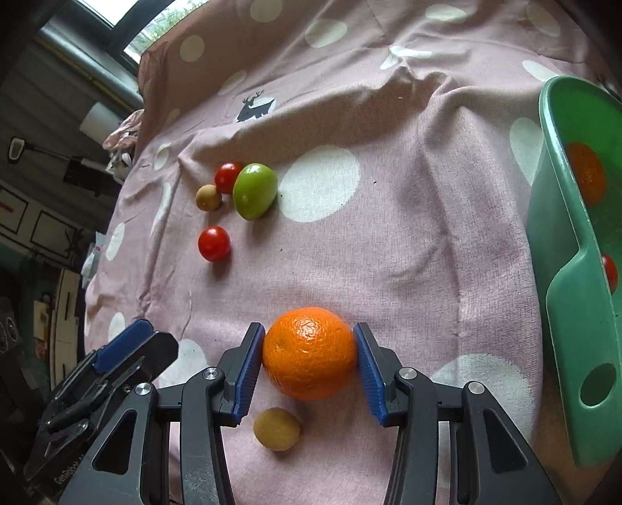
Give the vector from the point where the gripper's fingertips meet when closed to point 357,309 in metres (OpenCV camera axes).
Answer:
(0.025, -0.013, 0.003)

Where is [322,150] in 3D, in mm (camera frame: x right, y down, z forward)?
(10, -96, 183)

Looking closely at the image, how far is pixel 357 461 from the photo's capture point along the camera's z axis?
0.320 feet

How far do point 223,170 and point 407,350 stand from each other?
0.20 metres

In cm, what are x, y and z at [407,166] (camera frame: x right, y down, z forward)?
(6.1, -6.3, 13.2)

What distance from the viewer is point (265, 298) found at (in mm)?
161

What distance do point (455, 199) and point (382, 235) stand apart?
50 mm

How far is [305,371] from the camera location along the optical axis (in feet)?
0.32

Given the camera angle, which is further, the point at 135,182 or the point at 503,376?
the point at 135,182

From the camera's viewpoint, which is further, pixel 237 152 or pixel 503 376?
pixel 237 152

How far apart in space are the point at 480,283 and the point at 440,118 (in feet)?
0.33

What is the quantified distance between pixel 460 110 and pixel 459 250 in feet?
0.32

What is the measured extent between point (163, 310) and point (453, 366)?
0.758 ft

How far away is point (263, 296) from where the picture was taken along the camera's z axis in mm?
162

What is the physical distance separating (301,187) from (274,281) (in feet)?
0.25

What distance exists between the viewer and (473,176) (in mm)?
101

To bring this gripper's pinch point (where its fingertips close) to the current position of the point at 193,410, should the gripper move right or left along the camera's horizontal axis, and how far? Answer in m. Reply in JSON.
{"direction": "left", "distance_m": 0.037}

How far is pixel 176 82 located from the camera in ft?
1.22

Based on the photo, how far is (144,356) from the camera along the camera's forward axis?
0.309ft

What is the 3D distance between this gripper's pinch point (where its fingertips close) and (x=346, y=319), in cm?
2.1

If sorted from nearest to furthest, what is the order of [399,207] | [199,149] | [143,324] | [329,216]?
[143,324] < [399,207] < [329,216] < [199,149]

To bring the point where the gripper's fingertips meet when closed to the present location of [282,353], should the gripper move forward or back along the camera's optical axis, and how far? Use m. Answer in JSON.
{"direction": "back", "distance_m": 0.028}

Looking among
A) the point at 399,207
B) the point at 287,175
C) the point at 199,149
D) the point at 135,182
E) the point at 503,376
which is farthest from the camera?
the point at 135,182

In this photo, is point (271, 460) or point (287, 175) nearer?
point (271, 460)

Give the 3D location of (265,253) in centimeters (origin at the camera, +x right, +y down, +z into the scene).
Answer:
(-3.3, -1.0, 17.5)

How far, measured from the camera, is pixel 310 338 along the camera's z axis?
0.10 m

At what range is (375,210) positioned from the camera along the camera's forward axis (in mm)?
148
